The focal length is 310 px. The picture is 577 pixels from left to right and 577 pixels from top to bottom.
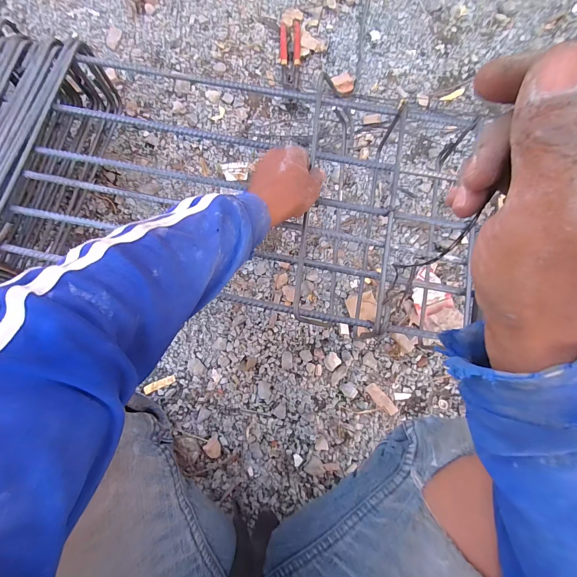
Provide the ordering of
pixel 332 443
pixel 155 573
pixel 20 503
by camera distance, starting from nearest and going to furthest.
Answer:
pixel 20 503 → pixel 155 573 → pixel 332 443

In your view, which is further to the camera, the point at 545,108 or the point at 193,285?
the point at 193,285

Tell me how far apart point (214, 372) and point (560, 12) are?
1.129 metres

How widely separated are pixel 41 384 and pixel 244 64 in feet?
2.612

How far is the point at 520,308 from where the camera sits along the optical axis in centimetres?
12.9

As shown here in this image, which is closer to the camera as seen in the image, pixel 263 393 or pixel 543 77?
pixel 543 77

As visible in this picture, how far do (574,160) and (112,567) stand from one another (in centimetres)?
31.9

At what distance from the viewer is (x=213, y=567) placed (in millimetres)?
286

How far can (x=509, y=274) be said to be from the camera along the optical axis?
0.403 ft

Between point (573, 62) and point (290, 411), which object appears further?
point (290, 411)

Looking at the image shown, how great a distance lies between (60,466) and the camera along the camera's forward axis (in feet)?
0.460

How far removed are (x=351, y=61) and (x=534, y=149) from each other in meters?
0.771

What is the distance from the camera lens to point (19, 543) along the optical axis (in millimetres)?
120

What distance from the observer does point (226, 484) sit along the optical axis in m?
0.536

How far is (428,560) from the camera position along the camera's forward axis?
0.223 m

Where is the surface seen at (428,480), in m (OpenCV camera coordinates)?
(0.109, 0.149, 0.243)

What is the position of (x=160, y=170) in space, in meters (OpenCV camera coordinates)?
(-0.270, -0.250, 0.662)

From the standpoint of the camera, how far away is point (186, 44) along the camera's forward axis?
0.724 m

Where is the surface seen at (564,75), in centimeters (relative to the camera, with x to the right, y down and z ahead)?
(9.2, -7.1, 10.4)

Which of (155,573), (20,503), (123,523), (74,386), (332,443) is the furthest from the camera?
(332,443)

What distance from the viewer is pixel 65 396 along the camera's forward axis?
0.505ft

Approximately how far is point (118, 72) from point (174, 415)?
0.750m

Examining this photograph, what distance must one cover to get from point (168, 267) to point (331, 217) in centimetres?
47.1
